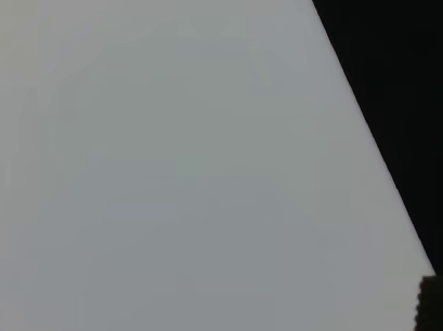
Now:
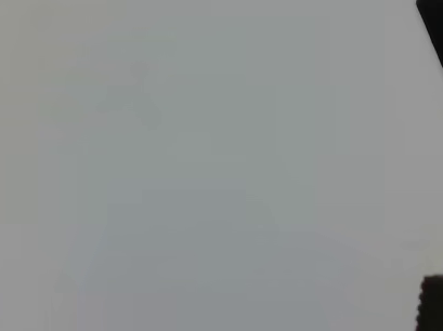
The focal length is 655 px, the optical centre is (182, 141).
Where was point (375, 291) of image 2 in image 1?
[285, 302]
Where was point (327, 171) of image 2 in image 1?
[229, 176]
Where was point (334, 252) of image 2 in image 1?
[243, 266]
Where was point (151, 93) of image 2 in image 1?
[37, 108]
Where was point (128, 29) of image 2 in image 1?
[3, 33]
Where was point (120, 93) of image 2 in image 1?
[4, 112]
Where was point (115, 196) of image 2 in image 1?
[12, 235]
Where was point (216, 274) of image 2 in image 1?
[128, 308]
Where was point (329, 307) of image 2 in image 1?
[243, 327]
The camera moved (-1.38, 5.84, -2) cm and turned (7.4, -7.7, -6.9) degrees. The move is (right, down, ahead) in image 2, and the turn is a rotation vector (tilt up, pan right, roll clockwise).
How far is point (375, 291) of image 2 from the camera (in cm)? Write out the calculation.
Same point in image 1: (285, 302)
Lens distortion: small
With the camera's turn undone = (285, 302) rotated by (-7.4, 7.7, 6.9) degrees = (357, 419)
Parallax in y = 419 - 291 = 128 px
Pixels from centre = 419 - 141 = 278 px
Depth = (focal length * move down - pixels from centre * move ahead) / parallax = (655 * 5.84 - 278 * (-2)) / 128 = (3825.2 - (-556)) / 128 = 4381.2 / 128 = 34.2 cm
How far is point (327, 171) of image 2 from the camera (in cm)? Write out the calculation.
Same point in image 1: (229, 176)
Lens distortion: small
With the camera's turn undone = (229, 176) rotated by (-7.4, 7.7, 6.9) degrees = (310, 274)
Parallax in y = 274 - 171 = 103 px
Pixels from centre = 274 - 141 = 133 px
Depth = (focal length * move down - pixels from centre * move ahead) / parallax = (655 * 5.84 - 133 * (-2)) / 103 = (3825.2 - (-266)) / 103 = 4091.2 / 103 = 39.7 cm
